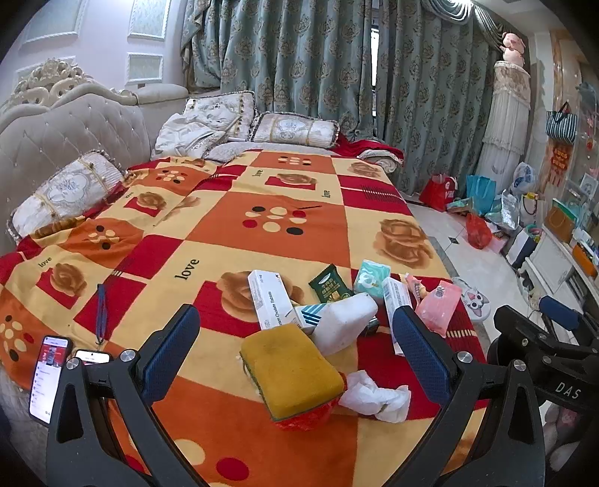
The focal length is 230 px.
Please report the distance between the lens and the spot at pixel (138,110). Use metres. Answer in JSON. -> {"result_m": 1.10}
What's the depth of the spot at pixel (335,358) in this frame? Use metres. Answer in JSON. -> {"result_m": 0.26}
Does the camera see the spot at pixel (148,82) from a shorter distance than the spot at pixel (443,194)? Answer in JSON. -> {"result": true}
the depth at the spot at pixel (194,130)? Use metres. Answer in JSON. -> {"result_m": 1.46}
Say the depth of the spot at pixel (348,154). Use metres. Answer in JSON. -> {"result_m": 1.44}
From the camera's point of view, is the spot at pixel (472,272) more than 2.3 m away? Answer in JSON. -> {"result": false}
